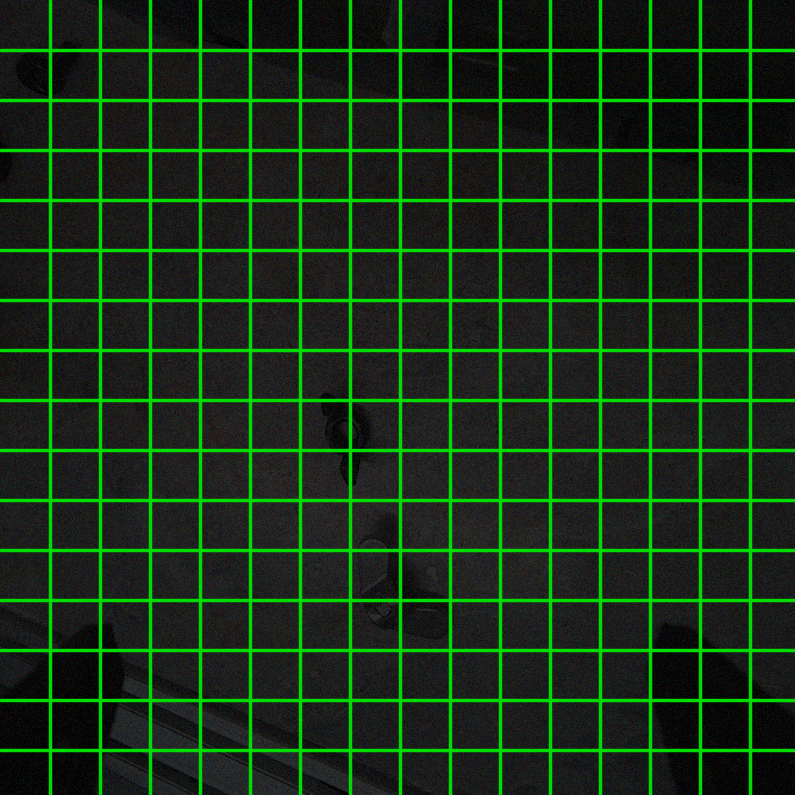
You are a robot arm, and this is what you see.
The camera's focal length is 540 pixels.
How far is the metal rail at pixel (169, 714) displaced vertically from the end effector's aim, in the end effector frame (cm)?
21.9cm down
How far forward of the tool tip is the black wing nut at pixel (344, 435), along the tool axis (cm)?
15.4cm
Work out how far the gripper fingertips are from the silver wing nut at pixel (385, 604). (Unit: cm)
16.3cm
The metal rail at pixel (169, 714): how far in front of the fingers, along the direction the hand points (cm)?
12.4cm
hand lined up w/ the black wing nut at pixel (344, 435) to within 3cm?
No
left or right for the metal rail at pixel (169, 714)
Left
